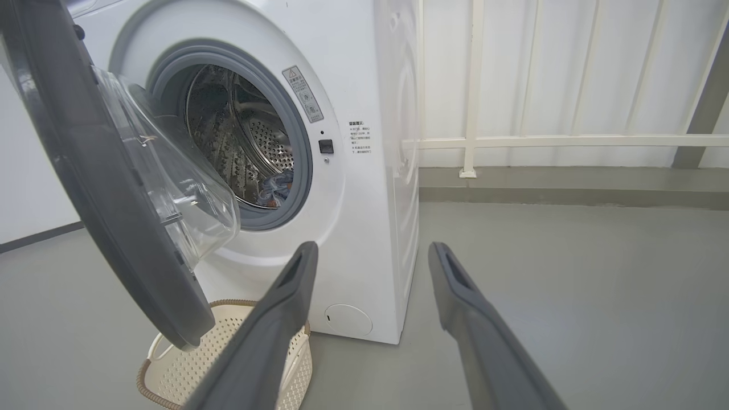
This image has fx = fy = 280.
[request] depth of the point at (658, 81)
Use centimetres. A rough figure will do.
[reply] It's about 88cm away.
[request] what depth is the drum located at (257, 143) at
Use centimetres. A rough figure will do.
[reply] About 77cm.
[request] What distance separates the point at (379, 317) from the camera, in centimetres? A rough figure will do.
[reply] Roughly 55cm from the viewpoint.
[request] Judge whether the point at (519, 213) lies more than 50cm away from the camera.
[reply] Yes
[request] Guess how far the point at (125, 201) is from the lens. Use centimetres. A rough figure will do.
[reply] 20cm.
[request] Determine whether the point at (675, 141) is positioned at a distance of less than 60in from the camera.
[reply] Yes
